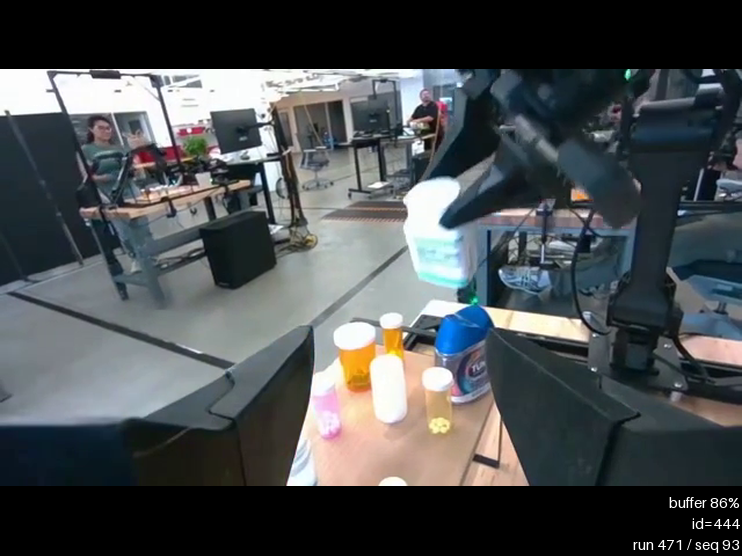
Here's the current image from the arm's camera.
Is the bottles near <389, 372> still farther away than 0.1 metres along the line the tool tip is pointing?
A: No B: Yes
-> B
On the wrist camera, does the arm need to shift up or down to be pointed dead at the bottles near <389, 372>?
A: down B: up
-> A
